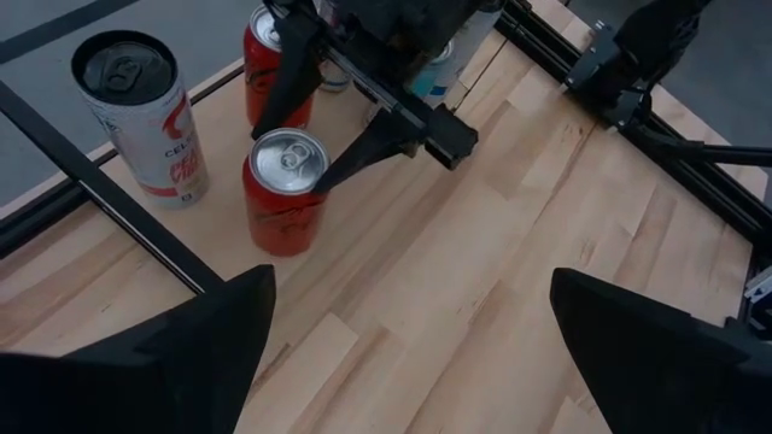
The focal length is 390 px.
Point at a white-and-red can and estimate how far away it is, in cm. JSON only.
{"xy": [138, 115], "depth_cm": 23.4}
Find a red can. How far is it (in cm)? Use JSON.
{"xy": [286, 191], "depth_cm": 26.5}
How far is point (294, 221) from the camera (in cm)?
29.9
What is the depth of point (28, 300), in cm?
34.0
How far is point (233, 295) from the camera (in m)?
0.083
